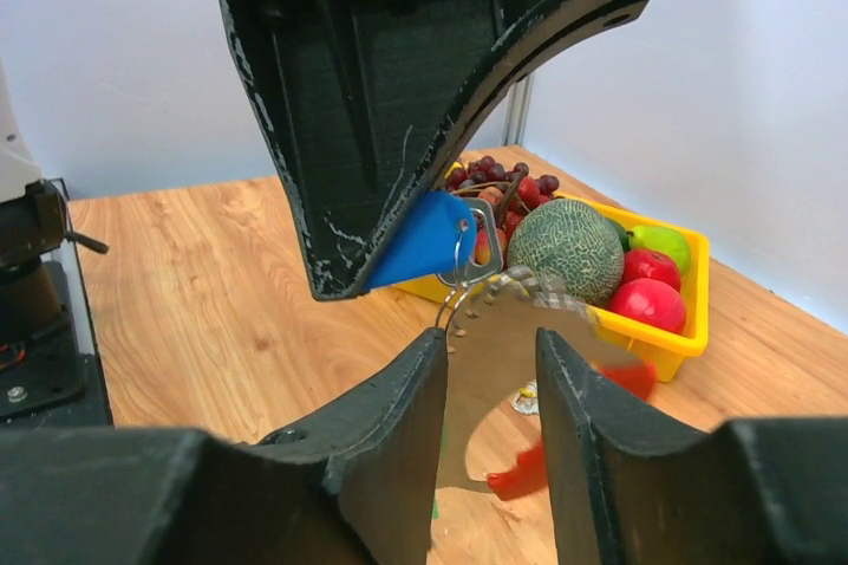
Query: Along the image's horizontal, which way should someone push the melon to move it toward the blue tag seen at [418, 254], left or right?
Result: Left
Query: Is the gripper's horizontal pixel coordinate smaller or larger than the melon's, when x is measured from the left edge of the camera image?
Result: Smaller
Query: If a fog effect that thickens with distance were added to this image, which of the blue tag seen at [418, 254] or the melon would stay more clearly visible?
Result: The blue tag
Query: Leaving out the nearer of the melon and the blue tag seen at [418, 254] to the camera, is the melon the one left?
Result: Yes
